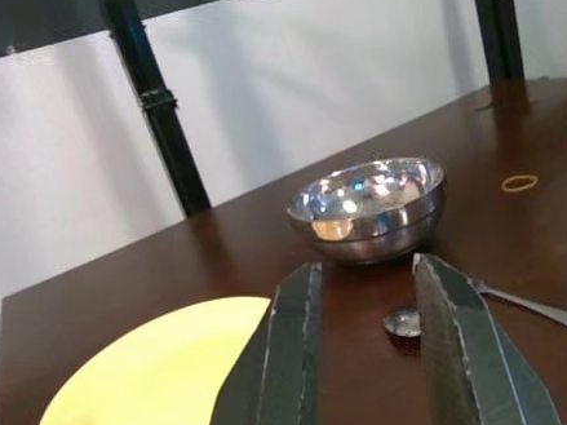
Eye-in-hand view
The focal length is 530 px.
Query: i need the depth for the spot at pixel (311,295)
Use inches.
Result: I'd estimate 3.7 inches.
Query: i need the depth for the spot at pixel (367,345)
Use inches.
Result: I'd estimate 15.2 inches.
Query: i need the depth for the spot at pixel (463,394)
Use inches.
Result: I'd estimate 2.8 inches.
